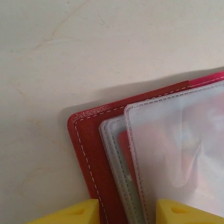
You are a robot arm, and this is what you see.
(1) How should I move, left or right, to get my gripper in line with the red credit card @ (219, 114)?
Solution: Right
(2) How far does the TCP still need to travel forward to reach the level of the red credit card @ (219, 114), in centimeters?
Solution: About 2.8 centimeters
